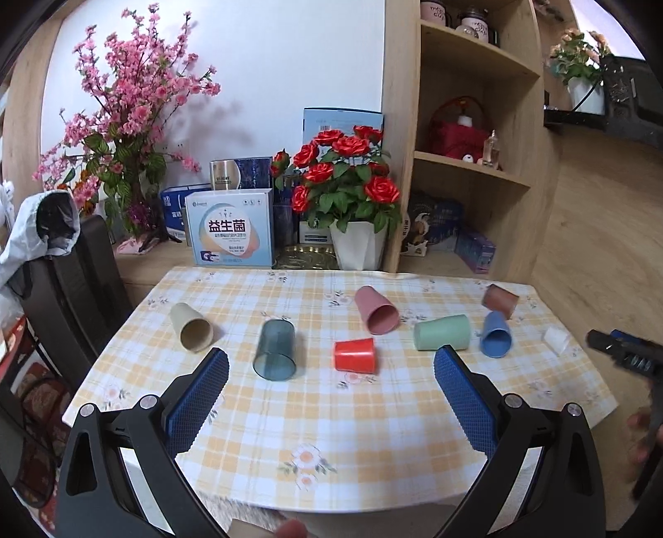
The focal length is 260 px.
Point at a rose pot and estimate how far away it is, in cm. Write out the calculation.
Position in the image: (360, 247)
Opposite edges: (334, 245), (383, 246)
Size in the image = √((383 - 334)² + (246 - 245)²) = 49 px
Physical size ≈ 13.6 cm
Depth = focal length × physical size / size in the image = 260 × 13.6 / 49 = 72.2 cm
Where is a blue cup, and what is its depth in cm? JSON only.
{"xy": [496, 337], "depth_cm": 46.1}
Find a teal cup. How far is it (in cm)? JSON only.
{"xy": [445, 331], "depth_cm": 43.5}
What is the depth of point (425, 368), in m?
0.42
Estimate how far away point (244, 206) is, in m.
0.69
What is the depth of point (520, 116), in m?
0.52
